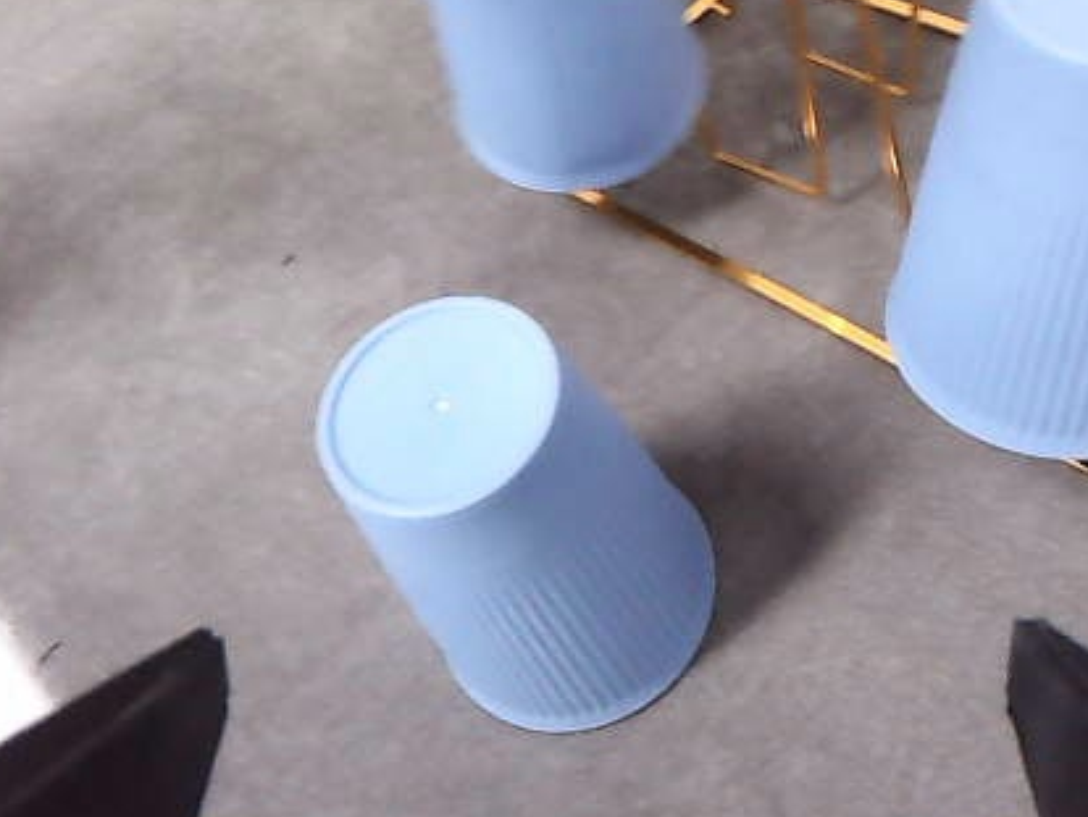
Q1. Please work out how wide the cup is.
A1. 2.5 inches

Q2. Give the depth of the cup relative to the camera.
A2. 9.7 inches

